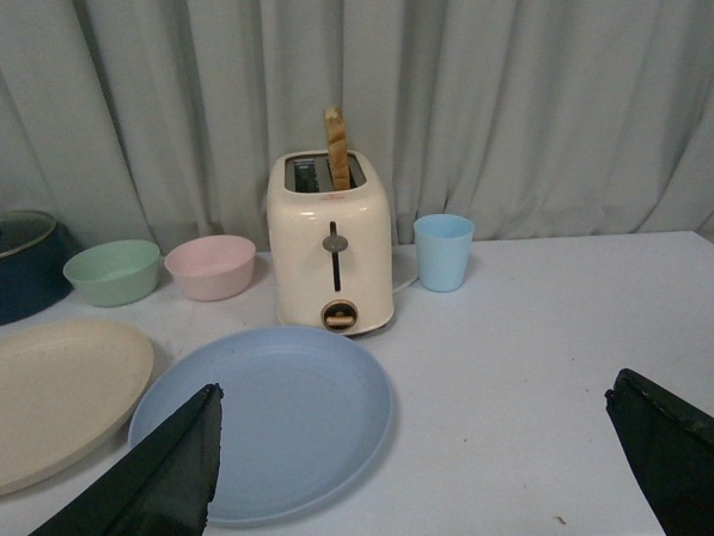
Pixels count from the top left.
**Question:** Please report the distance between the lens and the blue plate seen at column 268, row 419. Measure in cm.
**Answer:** The camera is 43.0 centimeters from the blue plate seen at column 268, row 419.

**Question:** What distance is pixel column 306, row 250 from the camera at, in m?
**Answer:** The camera is 0.477 meters from pixel column 306, row 250.

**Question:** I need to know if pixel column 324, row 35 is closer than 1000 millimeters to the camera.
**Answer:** Yes

